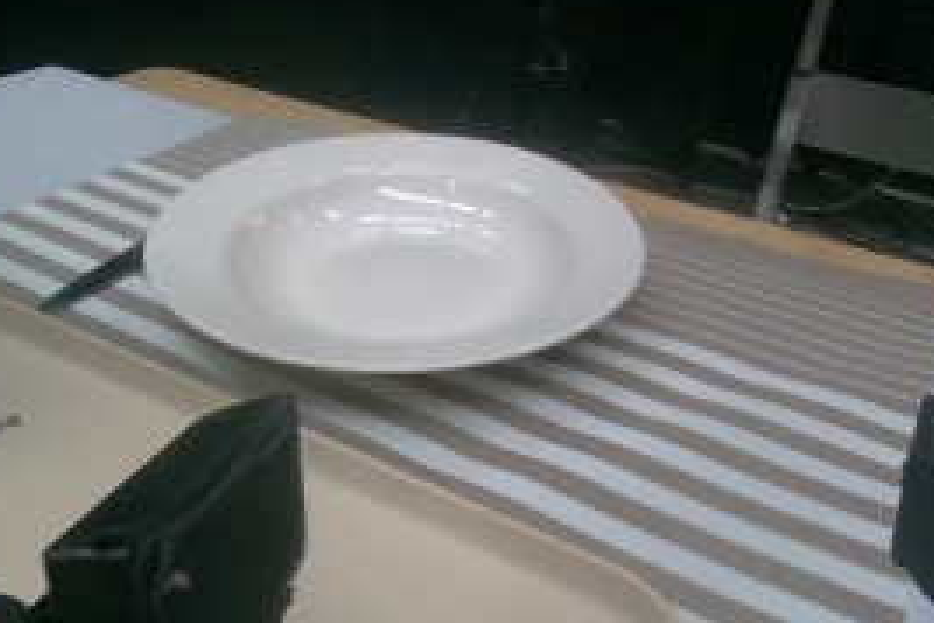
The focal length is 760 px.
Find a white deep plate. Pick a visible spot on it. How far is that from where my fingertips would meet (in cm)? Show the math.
Where the fingertips would meet: at (583, 443), depth ≈ 11.2 cm
White deep plate: at (372, 250), depth ≈ 37.4 cm
Forward = object depth - fingertip depth = 37.4 - 11.2 = 26.2 cm
Right of the fingertips ≈ -8.3 cm
Down from the fingertips ≈ -7.9 cm
Total distance = sqrt(forward^2 + right^2 + down^2) = sqrt(26.2^2 + (-8.3)^2 + (-7.9)^2) = 28.6 cm
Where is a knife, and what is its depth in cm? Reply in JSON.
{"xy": [124, 264], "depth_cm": 35.8}
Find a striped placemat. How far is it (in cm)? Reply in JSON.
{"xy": [690, 439], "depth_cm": 29.1}
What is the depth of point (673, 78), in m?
1.688
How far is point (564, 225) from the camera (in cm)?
36.5
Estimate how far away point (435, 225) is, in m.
0.391
